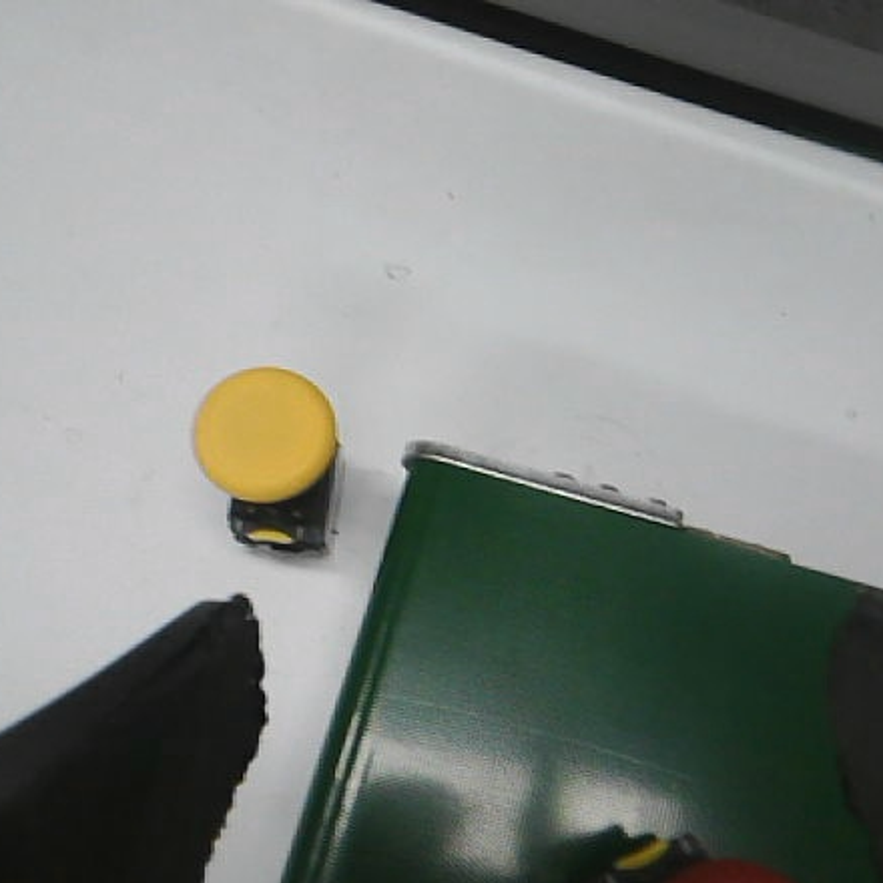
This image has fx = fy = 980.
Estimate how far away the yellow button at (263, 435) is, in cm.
25.7
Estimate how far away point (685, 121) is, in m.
0.415
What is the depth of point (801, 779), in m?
0.260
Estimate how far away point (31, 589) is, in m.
0.317
